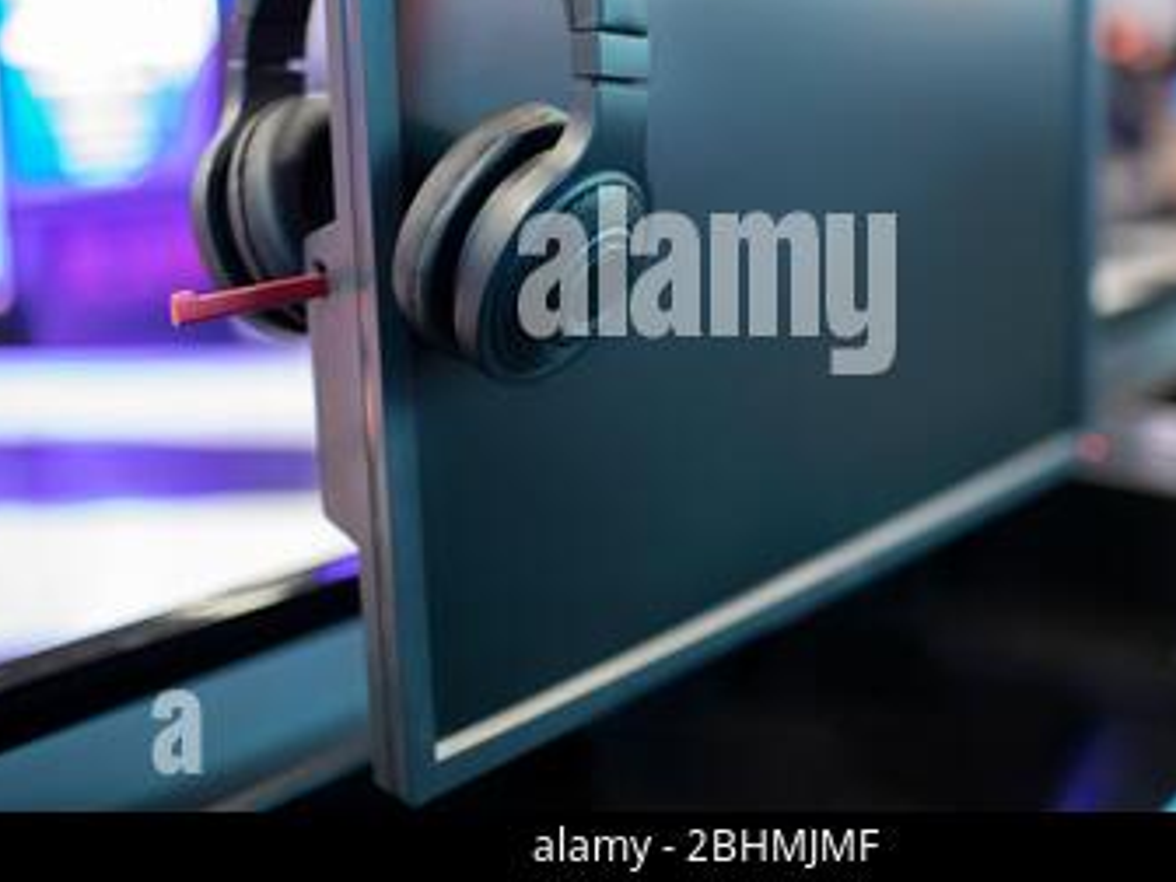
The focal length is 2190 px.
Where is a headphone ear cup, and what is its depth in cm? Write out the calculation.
Pixel: (460, 208)
Edge pixels: (404, 313), (519, 106)
Span in pixels = √((519 - 404)² + (313 - 106)²) = 237 px
Real span ≈ 8.3 cm
Depth = focal length · real span / span in pixels = 2190 · 8.3 / 237 = 76.7 cm
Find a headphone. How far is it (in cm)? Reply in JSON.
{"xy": [474, 166], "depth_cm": 76.8}
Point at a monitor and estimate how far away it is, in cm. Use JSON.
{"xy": [691, 428], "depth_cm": 93.8}
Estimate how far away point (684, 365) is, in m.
0.930
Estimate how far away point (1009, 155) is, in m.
1.126
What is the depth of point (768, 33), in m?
0.948
